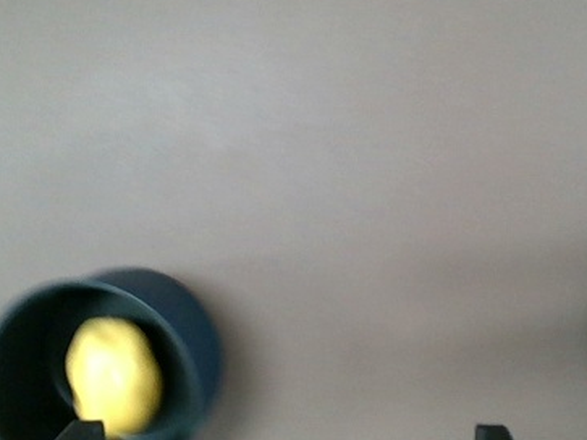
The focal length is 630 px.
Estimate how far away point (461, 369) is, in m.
0.505
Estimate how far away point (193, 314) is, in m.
0.494
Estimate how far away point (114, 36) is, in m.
0.516
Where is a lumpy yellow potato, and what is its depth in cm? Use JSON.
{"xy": [112, 366], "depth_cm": 46.6}
